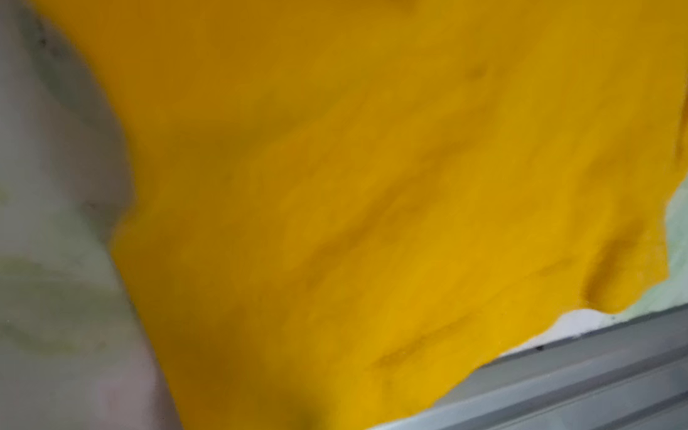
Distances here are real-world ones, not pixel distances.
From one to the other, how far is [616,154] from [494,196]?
0.154 feet

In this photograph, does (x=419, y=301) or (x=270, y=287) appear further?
(x=419, y=301)

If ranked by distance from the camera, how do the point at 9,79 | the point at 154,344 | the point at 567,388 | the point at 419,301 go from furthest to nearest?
the point at 567,388 > the point at 419,301 > the point at 154,344 > the point at 9,79

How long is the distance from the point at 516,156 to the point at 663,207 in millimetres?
75

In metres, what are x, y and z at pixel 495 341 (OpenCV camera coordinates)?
(0.044, 0.036, 0.139)

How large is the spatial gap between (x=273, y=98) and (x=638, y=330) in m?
0.186

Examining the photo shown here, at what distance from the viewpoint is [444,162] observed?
0.333ft

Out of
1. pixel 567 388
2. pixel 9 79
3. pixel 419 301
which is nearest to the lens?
pixel 9 79

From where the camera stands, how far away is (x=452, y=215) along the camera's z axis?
108 millimetres

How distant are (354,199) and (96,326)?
0.189 ft

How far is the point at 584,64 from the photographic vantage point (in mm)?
118

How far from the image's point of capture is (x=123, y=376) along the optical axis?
78mm

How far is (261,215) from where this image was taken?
0.084 m

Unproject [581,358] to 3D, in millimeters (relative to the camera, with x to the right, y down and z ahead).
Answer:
(85, 51, 178)

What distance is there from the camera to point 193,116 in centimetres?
6.9

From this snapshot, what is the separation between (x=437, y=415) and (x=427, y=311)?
0.046 m

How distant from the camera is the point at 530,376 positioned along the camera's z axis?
0.163m

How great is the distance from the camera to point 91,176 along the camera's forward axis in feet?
0.216

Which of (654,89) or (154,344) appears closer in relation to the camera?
(154,344)

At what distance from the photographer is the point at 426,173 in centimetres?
10.0

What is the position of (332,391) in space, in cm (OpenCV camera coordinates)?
(-0.3, 4.1, 10.4)

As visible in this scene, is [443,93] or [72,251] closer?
[72,251]

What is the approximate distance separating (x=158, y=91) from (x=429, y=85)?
5.4cm
